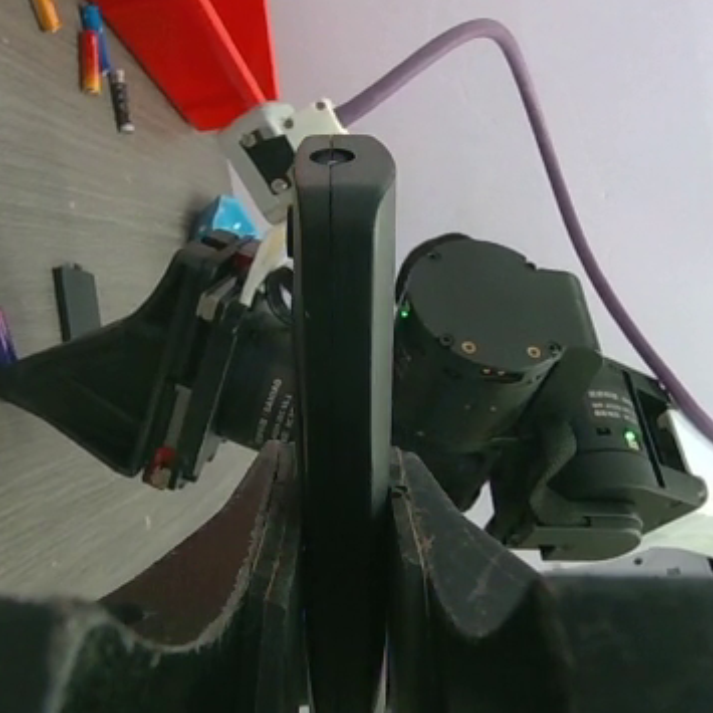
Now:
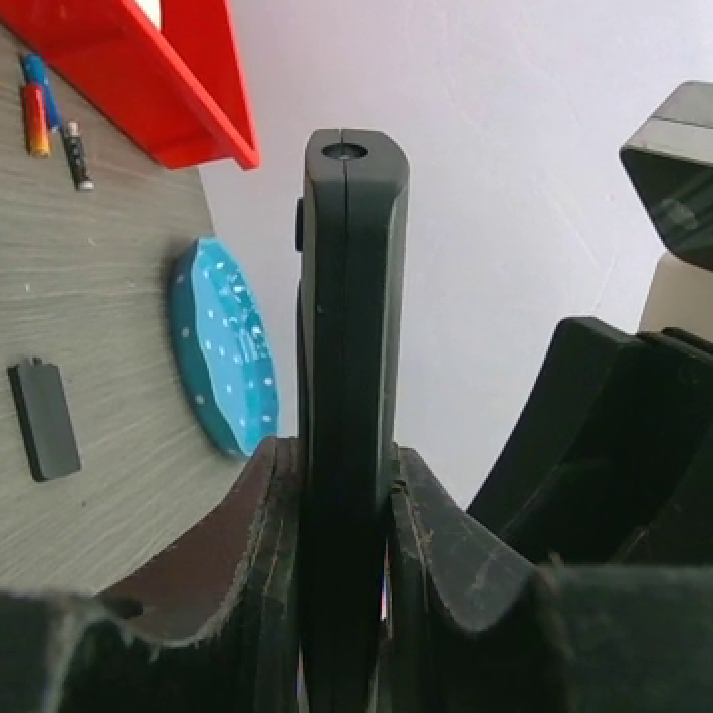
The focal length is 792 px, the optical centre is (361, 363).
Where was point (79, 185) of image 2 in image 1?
[121, 127]
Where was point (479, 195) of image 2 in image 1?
[483, 184]
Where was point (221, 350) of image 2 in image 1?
hidden
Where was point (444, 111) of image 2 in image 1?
[457, 103]
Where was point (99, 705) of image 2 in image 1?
on the gripper
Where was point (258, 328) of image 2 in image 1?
hidden
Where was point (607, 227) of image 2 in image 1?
[601, 223]
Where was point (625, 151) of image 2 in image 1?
moved
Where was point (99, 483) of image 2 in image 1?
hidden
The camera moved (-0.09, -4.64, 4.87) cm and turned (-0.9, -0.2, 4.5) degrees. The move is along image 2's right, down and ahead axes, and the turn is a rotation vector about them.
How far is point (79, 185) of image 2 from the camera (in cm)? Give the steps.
In image 1: (121, 127)
Lens distortion: small
With the camera's turn undone = (121, 127) rotated by (0.9, 0.2, -4.5) degrees = (105, 133)
Shift in y = 133 - 185 = -52 px
Pixels from centre = 133 - 363 = -230 px
Depth = (focal length * move down - pixels from centre * move ahead) / shift = (792 * (-4.64) - (-230) * 4.87) / (-52) = (-3674.88 - (-1120.1)) / (-52) = -2554.78 / (-52) = 49.1 cm
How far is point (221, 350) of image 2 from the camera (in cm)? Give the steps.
In image 1: hidden, so can't triangulate
Depth ≈ 67.1 cm
